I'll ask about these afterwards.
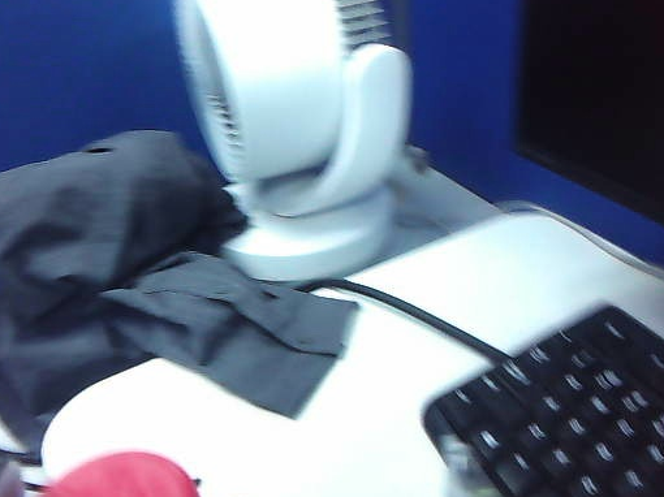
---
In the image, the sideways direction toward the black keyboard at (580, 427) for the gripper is right.
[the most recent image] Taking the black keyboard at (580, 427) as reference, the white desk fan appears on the left side in the photo.
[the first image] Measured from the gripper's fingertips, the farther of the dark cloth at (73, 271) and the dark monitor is the dark cloth.
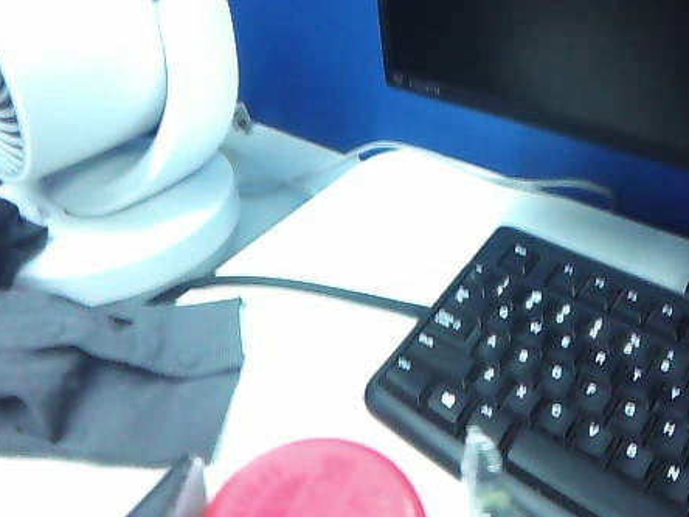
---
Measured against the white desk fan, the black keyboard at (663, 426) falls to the right in the image.
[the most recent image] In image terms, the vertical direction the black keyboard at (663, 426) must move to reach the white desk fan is up.
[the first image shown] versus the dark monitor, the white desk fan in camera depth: farther
